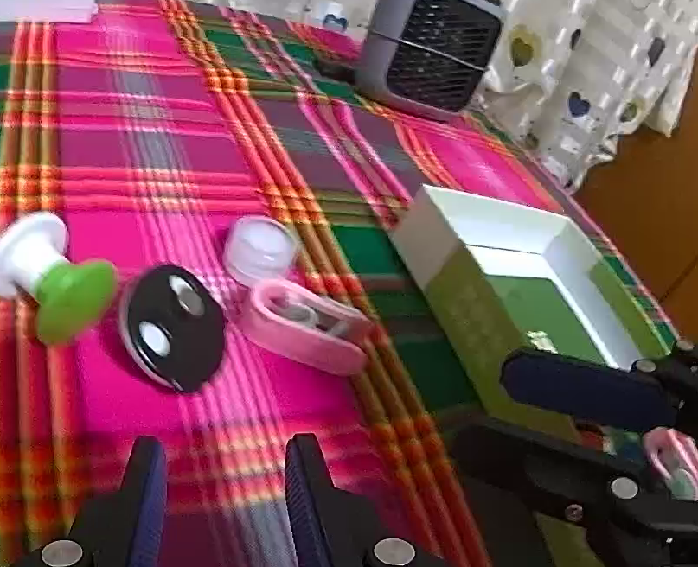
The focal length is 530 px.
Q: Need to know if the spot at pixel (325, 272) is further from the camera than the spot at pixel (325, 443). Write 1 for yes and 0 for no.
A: 1
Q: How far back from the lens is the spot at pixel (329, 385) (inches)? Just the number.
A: 7.7
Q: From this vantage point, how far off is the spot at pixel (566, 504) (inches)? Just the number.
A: 4.5
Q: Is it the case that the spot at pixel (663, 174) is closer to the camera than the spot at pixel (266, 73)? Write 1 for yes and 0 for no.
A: 0
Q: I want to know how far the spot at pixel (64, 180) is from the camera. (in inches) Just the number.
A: 8.2
